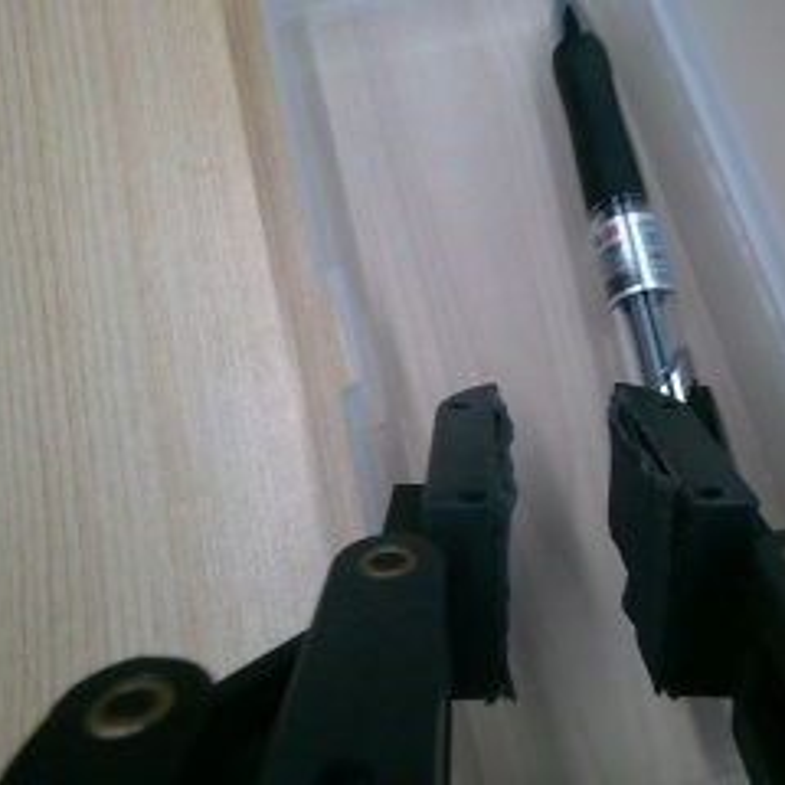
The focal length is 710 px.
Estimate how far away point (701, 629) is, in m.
0.075
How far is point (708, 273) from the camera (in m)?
0.137
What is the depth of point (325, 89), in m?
0.149
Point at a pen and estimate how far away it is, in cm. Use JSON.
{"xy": [639, 286], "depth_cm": 13.0}
